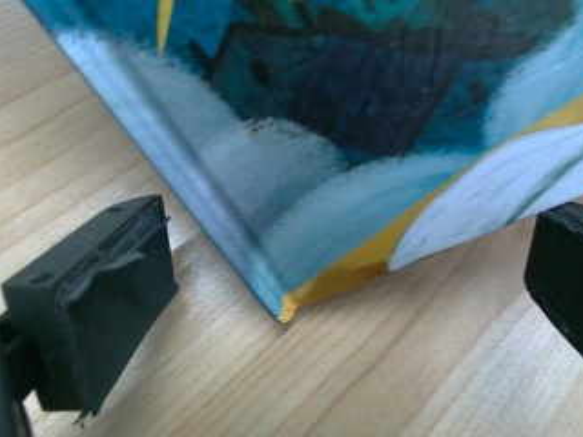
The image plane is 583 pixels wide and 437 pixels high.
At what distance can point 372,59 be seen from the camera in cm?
7.0

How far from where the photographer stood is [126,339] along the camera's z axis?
7.4cm

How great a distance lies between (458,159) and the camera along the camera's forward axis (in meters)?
0.079

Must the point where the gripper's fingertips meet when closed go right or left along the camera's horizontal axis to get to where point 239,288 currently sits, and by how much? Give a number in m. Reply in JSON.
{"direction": "left", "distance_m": 0.033}

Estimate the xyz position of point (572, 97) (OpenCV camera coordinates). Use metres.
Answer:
(0.054, -0.023, 0.071)

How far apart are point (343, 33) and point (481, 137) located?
3.4 cm

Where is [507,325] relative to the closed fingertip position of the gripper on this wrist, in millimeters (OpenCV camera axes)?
(45, 30, 2)

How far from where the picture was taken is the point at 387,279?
114 mm

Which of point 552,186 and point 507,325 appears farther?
point 507,325

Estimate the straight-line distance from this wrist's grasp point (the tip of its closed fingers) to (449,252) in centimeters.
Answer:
3.2

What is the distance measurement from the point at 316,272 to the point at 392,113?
43 millimetres

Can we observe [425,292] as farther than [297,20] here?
Yes

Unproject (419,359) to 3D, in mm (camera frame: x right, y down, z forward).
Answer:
(36, 39, 107)

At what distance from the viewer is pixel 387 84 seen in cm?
7.2

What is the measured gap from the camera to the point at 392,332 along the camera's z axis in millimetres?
109

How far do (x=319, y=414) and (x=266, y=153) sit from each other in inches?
2.64

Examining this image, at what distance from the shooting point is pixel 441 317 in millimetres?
112

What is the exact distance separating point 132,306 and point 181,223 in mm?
41

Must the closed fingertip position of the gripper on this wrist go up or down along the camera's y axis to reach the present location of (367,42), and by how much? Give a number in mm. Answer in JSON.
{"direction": "up", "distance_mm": 33}

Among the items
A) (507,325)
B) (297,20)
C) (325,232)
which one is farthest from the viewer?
(507,325)

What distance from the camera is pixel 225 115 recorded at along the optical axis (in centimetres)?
7.9

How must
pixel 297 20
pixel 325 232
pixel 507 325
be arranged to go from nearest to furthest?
pixel 297 20
pixel 325 232
pixel 507 325

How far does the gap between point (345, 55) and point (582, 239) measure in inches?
2.24

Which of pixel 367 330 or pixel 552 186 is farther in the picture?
pixel 367 330

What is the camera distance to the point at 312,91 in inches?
2.94

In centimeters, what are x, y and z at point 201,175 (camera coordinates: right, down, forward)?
(-1.9, -0.9, 8.6)

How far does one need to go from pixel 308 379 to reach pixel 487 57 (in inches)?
3.35
